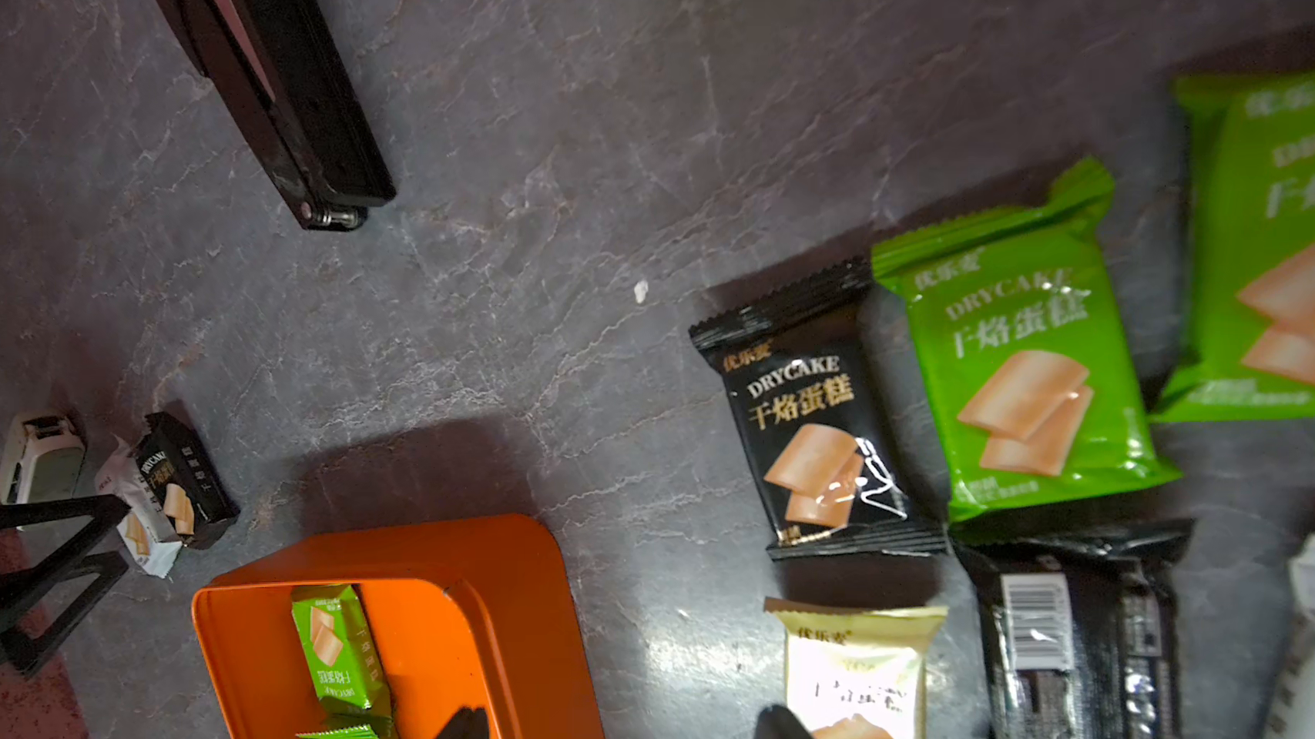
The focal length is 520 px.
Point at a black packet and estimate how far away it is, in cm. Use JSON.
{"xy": [785, 354], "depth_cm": 15.9}
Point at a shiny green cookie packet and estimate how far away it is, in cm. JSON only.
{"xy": [1001, 280], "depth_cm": 13.5}
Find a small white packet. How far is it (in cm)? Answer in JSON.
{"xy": [148, 534], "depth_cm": 35.2}
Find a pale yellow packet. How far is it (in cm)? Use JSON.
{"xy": [857, 653], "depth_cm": 17.0}
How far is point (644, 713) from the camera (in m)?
0.23
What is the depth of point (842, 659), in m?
0.17
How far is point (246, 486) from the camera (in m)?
0.32
